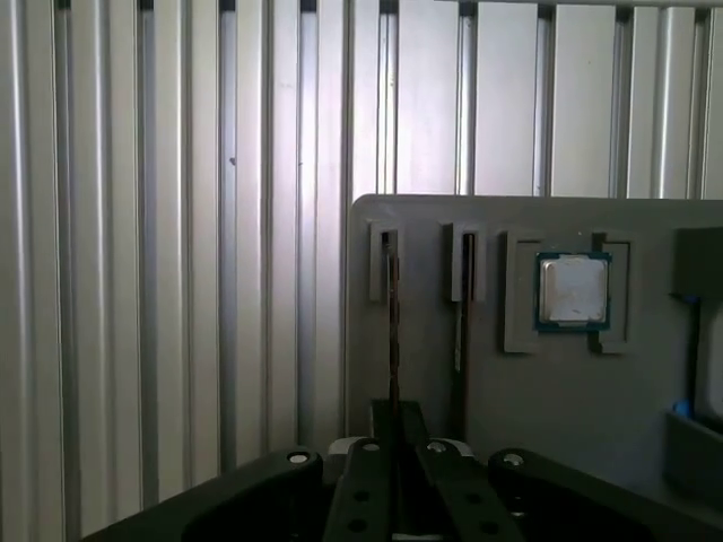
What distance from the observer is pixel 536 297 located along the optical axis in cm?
20.9

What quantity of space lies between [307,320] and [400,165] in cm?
9.0

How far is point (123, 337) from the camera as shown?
0.732 ft

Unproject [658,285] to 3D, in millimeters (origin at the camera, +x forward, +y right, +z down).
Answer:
(218, 146, 4)

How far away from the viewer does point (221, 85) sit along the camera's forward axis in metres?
0.218

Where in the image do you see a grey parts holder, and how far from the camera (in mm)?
[542, 395], 221 mm

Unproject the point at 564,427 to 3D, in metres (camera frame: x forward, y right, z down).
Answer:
(0.222, 0.101, 0.076)

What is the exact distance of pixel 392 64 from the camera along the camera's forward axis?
0.720 feet

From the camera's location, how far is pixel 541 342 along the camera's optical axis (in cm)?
21.9

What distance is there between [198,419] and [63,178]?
0.450ft

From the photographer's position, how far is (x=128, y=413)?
0.225 m

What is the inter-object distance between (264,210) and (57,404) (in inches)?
5.70

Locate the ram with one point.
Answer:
(392, 328)

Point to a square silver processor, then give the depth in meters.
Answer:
(573, 288), 0.206 meters

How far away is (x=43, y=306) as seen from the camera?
0.221m

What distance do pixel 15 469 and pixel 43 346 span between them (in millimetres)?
66

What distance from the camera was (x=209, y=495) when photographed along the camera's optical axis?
87 mm
